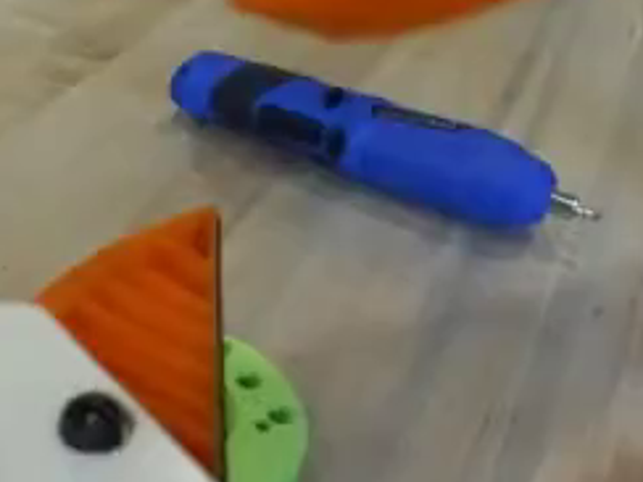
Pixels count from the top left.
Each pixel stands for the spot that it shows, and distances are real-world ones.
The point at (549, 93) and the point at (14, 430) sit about 54.1 cm from each other.
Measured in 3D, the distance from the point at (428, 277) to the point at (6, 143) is 22.9 cm.
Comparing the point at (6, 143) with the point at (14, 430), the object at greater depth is the point at (6, 143).
